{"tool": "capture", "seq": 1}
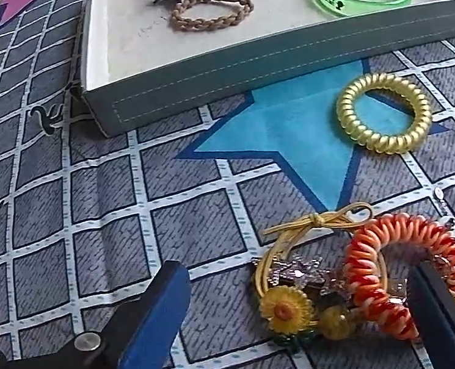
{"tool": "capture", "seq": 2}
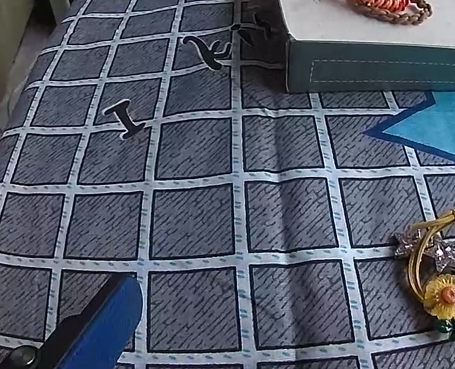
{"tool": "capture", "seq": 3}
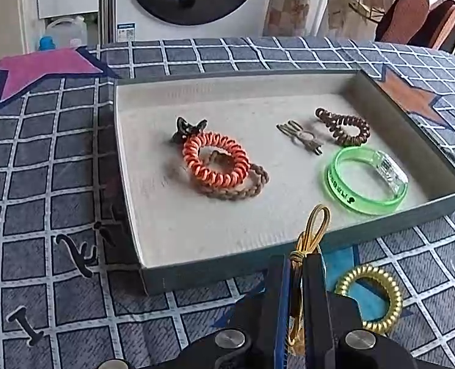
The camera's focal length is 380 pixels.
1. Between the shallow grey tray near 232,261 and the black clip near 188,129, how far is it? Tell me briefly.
About 140 millimetres, straight-line.
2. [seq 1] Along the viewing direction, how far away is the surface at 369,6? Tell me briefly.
About 222 millimetres.
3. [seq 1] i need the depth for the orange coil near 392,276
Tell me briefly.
138 millimetres.
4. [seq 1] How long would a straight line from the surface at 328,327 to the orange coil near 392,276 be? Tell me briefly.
Roughly 36 millimetres.
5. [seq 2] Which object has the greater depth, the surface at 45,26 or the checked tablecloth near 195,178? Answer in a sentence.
The surface at 45,26 is farther.
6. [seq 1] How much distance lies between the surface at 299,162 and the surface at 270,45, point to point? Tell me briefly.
Straight line: 64 millimetres.
